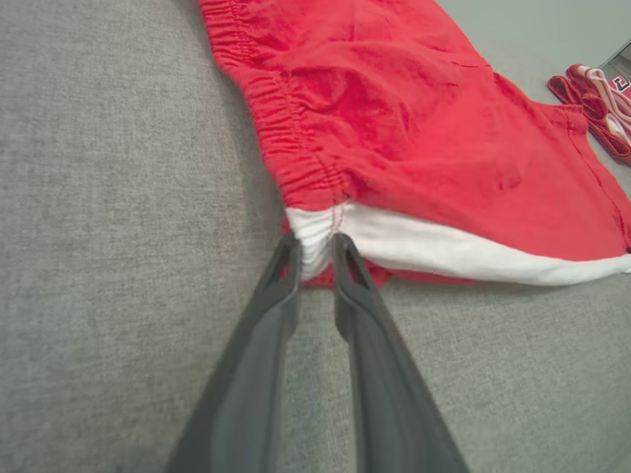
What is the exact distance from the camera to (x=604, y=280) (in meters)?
0.199

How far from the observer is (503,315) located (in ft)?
0.485

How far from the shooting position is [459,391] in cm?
12.4

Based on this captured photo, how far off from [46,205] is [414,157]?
0.143 meters

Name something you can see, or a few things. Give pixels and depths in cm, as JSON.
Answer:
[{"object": "waistband", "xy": [315, 244], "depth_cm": 10.4}]

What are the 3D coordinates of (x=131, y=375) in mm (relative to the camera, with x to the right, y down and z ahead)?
(-48, 37, 83)

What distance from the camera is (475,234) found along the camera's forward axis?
134 millimetres

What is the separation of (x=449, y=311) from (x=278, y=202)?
8.4 cm

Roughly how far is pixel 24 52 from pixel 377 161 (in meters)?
0.139

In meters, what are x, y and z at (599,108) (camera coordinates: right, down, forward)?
(0.289, -0.130, 0.318)

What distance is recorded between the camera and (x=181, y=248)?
0.332ft

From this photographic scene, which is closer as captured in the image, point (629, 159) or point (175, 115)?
point (175, 115)

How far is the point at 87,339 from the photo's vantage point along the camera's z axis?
8.2cm

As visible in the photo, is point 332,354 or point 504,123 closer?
point 332,354

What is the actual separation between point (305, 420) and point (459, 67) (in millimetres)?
248

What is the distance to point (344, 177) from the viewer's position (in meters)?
0.113

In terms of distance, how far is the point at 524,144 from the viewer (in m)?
0.220

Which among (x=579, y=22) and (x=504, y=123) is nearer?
(x=504, y=123)
